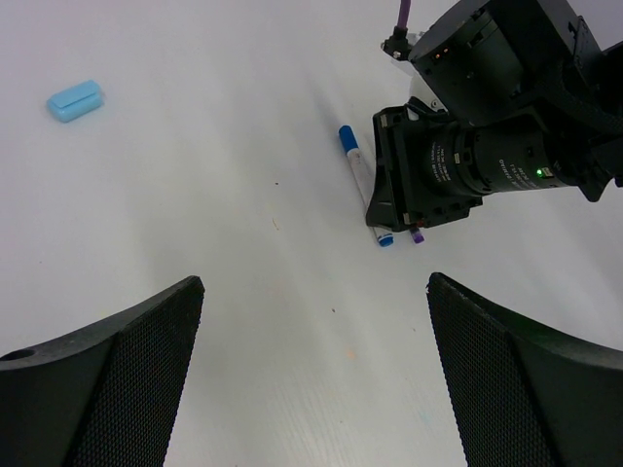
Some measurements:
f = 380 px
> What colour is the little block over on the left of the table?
It is light blue.
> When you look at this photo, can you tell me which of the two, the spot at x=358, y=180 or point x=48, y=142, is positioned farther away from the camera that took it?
the spot at x=358, y=180
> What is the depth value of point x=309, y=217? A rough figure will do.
~38 cm
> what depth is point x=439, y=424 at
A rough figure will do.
~33 cm
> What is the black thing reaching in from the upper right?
Another robot arm's gripper
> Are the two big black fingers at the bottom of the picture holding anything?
No, they are open with nothing between them but the bare tabletop.
